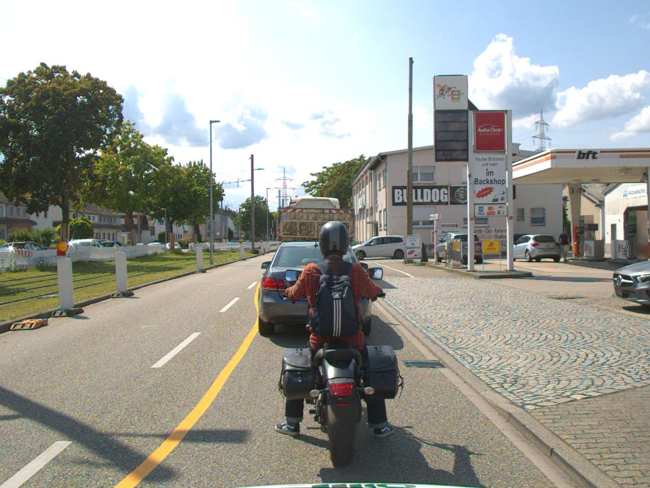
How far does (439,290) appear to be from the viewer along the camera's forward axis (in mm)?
18171

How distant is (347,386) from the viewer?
445 centimetres

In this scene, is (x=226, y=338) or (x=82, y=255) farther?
(x=82, y=255)

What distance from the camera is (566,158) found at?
28.5 meters

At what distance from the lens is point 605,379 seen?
6900 millimetres

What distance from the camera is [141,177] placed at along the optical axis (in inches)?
2254

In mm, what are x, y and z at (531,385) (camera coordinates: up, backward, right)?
(-1397, -6801, 2141)

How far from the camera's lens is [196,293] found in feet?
61.6

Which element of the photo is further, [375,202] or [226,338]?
[375,202]

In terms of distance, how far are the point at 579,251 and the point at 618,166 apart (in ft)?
30.3

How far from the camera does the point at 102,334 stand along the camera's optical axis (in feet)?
36.3

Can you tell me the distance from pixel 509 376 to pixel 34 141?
3706 centimetres

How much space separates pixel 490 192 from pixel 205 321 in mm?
16302

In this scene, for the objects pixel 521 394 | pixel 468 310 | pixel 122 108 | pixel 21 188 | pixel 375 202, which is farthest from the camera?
pixel 375 202

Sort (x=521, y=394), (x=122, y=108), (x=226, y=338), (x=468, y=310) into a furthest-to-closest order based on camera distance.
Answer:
(x=122, y=108) → (x=468, y=310) → (x=226, y=338) → (x=521, y=394)

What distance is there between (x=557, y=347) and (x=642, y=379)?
1.97 m

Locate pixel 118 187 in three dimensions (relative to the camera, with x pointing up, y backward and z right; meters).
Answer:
(4.41, -53.81, -16.93)

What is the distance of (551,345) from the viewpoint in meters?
9.01

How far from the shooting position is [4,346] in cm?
1018

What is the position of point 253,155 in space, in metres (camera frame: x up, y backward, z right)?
(8.92, -69.87, -7.61)

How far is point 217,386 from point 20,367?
3.02 metres

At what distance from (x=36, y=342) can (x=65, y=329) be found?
59.5 inches

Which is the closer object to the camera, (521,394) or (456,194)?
(521,394)
